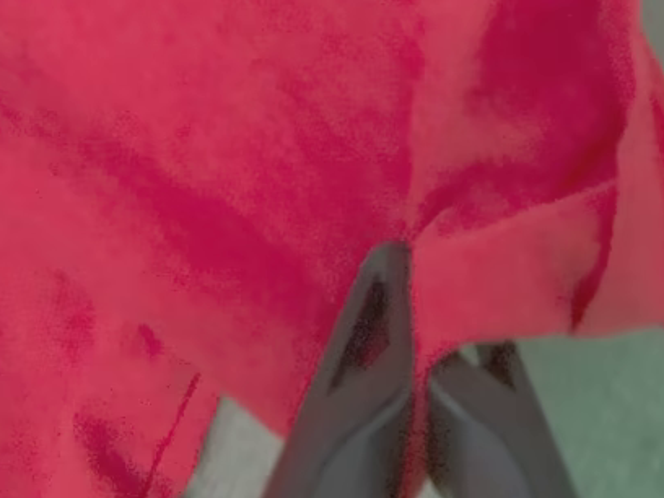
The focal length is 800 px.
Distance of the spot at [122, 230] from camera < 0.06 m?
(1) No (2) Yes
1
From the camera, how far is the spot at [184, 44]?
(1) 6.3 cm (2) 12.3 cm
2
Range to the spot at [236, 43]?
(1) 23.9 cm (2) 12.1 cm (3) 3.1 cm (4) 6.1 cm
2
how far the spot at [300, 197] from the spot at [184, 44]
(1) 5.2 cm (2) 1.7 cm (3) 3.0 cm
3
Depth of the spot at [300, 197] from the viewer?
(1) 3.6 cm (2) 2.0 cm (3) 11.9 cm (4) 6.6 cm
3
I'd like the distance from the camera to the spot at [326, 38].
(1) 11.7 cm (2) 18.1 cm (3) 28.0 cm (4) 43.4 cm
1
